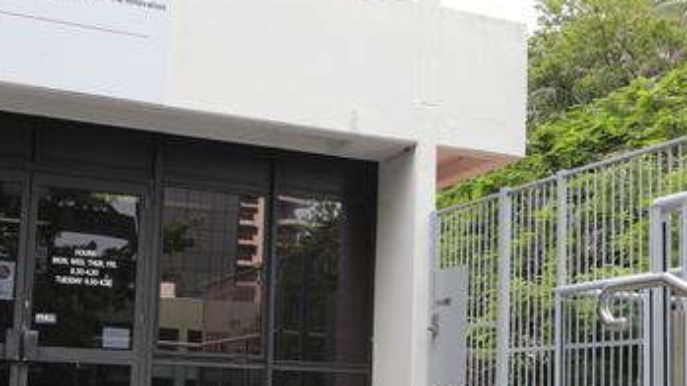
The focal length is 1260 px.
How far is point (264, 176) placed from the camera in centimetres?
1204

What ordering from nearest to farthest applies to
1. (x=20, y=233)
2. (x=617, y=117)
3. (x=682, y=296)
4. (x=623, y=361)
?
(x=682, y=296)
(x=623, y=361)
(x=20, y=233)
(x=617, y=117)

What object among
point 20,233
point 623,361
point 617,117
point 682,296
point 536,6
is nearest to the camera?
point 682,296

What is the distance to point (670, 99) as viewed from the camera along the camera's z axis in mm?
18243

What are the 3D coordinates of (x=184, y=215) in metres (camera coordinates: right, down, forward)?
(-1.46, 0.21, 11.58)

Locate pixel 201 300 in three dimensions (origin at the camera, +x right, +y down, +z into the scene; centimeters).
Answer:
(-129, 98, 1152)

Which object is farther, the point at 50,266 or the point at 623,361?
the point at 50,266

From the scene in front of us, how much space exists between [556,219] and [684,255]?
4284mm

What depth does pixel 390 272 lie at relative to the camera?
1203 cm

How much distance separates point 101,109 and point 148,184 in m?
0.89

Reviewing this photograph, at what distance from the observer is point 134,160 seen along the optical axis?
11456mm

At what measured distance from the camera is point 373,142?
1174 cm

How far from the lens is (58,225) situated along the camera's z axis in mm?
11012

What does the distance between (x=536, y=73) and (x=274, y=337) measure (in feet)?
57.2

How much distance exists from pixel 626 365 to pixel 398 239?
3517 mm

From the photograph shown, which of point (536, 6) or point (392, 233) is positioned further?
point (536, 6)

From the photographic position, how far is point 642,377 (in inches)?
340

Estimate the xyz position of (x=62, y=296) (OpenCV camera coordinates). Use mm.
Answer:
(-2429, 892, 10926)

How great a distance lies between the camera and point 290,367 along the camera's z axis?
11810 mm

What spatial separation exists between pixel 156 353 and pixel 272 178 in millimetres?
2020

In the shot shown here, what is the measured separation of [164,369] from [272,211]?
1822mm

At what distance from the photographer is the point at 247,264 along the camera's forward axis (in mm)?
11794

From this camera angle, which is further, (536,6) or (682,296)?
(536,6)
